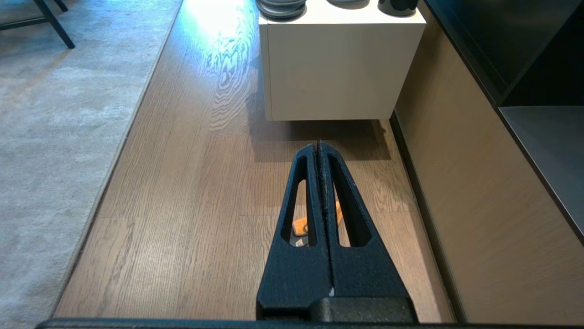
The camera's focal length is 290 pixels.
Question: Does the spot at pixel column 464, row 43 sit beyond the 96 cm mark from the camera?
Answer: no

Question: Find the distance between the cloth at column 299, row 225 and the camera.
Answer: 77.5 cm

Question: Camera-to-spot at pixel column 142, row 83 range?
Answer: 113.8 cm

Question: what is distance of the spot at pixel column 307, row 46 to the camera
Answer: 69.5 cm

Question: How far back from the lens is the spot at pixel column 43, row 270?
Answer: 70.2 cm

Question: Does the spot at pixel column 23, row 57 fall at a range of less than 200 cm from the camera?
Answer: yes

